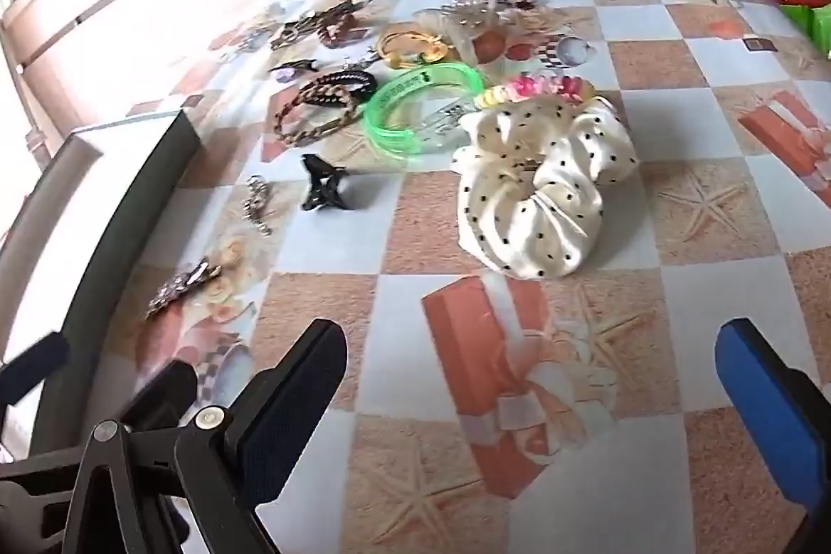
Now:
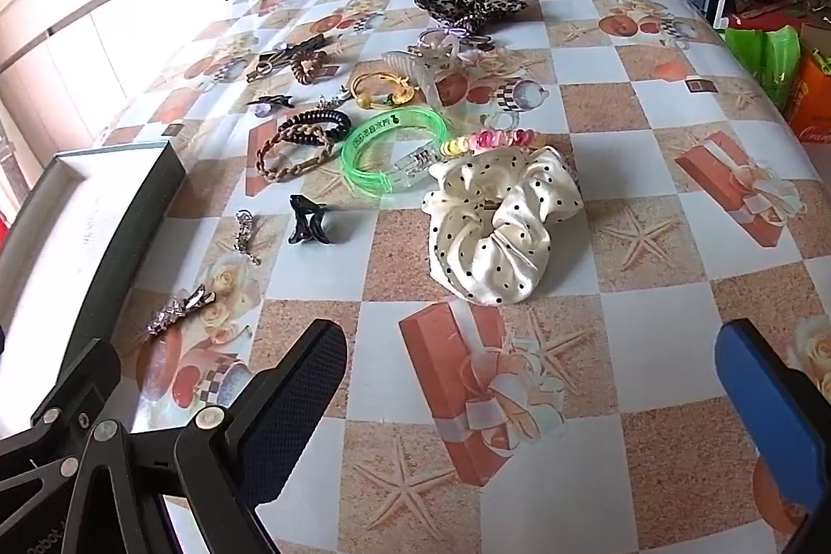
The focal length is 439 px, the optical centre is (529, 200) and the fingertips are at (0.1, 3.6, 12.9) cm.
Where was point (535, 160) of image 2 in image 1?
[584, 111]
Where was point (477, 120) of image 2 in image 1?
[516, 77]
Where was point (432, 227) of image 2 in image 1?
[464, 187]
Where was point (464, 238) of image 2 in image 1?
[500, 200]
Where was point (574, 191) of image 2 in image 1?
[629, 147]
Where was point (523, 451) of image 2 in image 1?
[565, 458]
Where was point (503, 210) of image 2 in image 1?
[547, 167]
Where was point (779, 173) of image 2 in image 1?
out of view
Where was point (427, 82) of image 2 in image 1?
[461, 37]
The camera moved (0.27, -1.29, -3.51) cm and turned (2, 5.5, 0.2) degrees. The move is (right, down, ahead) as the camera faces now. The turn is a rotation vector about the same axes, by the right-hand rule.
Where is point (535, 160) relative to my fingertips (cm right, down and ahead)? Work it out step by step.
In image 1: (584, 111)
Lens distortion: small
With the camera's turn undone = (584, 111) rotated by (-2, -5.5, -0.2) degrees = (541, 127)
Shift in y = 127 - 160 = -33 px
Pixels from centre = 127 - 200 = -73 px
Depth = (focal length * move down - pixels from centre * move ahead) / shift = (439 * (-1.29) - (-73) * (-3.51)) / (-33) = (-566.31 - 256.23) / (-33) = -822.54 / (-33) = 24.9 cm
Right of the camera = (x - centre x) * depth / focal length = (535 - 529) * 24.9 / 439 = 0.3 cm
Down from the camera = (y - centre y) * depth / focal length = (160 - 200) * 24.9 / 439 = -2.3 cm
Offset = (right, down, depth) - fingertips = (0.3, -2.3, 24.9) - (0.1, 3.6, 12.9) = (0.2, -5.9, 12.0) cm
Is that point where the fingertips would close? no
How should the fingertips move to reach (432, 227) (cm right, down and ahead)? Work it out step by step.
In image 1: (464, 187)
Lens distortion: small
With the camera's turn undone = (464, 187) rotated by (-2, -5.5, -0.2) degrees = (420, 203)
Shift in y = 203 - 227 = -24 px
Pixels from centre = 203 - 200 = 3 px
Depth = (focal length * move down - pixels from centre * move ahead) / shift = (439 * (-1.29) - 3 * (-3.51)) / (-24) = (-566.31 - (-10.53)) / (-24) = -555.78 / (-24) = 23.2 cm
Right of the camera = (x - centre x) * depth / focal length = (432 - 529) * 23.2 / 439 = -5.1 cm
Down from the camera = (y - centre y) * depth / focal length = (227 - 200) * 23.2 / 439 = 1.4 cm
Offset = (right, down, depth) - fingertips = (-5.1, 1.4, 23.2) - (0.1, 3.6, 12.9) = (-5.2, -2.2, 10.3) cm
Is that point where the fingertips would close? no
